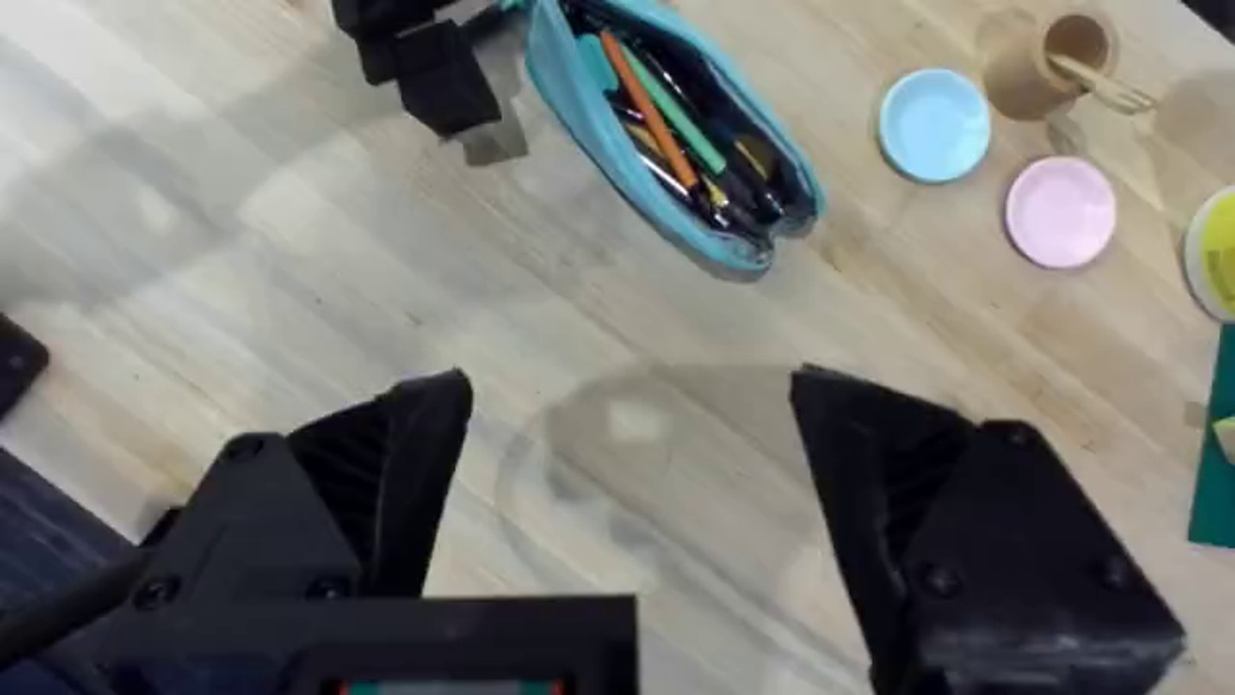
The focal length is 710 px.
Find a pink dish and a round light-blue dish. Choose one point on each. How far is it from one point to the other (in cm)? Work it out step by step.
Pink dish: pixel (1060, 209), depth ≈ 50.5 cm
Round light-blue dish: pixel (934, 126), depth ≈ 49.9 cm
Offset in the image plane ≈ 10.9 cm
Depth offset = 50.5 - 49.9 = 0.6 cm
Straight-line distance = √(offset in the image plane² + depth offset²) = √(10.9² + 0.6²) = 10.9 cm
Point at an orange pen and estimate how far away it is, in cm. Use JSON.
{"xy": [647, 107], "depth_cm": 45.7}
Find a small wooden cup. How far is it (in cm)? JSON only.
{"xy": [1052, 56], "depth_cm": 46.8}
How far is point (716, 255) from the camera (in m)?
0.440
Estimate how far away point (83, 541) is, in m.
1.268
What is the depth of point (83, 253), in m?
0.484
